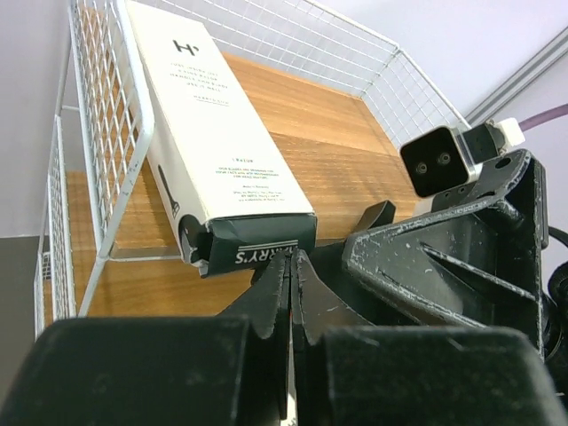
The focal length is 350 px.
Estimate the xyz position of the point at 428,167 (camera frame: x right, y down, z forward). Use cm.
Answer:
(9.3, -3.1, 23.0)

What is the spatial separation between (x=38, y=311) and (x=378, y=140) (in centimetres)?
48.0

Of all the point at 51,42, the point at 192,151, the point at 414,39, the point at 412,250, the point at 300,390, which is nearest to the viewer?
the point at 300,390

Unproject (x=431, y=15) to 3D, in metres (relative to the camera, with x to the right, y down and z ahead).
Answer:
(0.200, -0.277, 0.480)

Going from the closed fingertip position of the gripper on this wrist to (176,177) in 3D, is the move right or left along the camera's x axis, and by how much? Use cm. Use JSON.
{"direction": "left", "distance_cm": 4.9}

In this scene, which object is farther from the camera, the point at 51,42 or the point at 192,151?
the point at 51,42

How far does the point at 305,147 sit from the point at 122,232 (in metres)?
0.162

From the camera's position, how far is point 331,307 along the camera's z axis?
0.278 feet

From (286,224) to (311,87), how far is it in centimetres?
23.3

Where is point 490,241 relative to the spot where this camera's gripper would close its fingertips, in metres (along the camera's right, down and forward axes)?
(0.089, -0.007, 0.004)

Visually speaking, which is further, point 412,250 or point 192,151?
point 192,151

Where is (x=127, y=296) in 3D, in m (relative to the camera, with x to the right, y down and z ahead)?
(-0.139, 0.072, 0.297)

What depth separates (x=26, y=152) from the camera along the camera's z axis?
15.93 inches

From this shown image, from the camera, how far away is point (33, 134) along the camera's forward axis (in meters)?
0.391

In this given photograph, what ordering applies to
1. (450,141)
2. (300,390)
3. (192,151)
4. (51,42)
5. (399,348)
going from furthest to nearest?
(51,42) → (450,141) → (192,151) → (300,390) → (399,348)

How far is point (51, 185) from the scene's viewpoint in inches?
13.00

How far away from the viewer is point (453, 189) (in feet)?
0.661

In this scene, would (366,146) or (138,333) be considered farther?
(366,146)

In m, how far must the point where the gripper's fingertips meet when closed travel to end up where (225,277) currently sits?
0.224

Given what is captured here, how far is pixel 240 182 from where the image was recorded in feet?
0.498

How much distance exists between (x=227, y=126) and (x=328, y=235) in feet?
0.306

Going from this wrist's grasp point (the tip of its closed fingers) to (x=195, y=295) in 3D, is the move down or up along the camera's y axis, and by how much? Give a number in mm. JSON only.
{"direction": "down", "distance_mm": 59}

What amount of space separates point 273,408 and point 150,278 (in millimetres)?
280

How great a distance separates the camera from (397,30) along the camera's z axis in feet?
1.571

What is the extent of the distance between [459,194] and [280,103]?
164mm

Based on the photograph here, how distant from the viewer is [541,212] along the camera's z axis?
0.153 metres

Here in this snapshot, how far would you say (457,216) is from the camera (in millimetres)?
144
